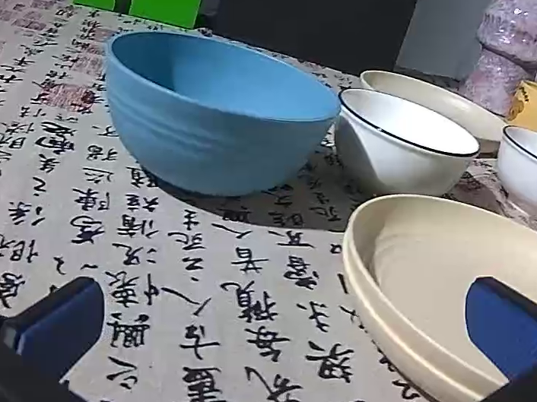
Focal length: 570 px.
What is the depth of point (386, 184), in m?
0.41
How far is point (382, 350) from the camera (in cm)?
25.1
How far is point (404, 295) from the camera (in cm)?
30.6
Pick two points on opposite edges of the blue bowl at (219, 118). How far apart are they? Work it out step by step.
True span ≈ 12.5 cm
Opposite edges: (107, 93), (319, 142)
Span in pixels = √((319 − 107)² + (142 − 93)²) = 218 px
